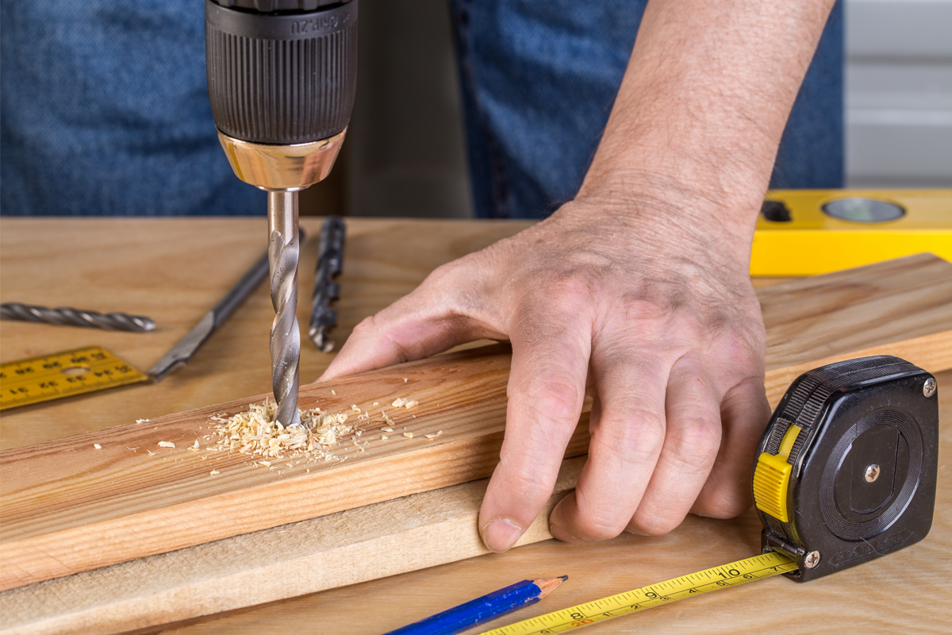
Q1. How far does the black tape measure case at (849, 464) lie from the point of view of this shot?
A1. roughly 38.1 cm

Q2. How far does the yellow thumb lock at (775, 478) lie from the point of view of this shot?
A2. roughly 37.8 cm

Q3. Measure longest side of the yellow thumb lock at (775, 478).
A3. roughly 2.6 cm

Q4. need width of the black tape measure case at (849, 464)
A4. roughly 7.2 cm

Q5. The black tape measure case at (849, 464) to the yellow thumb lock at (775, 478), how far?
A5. roughly 2.3 cm

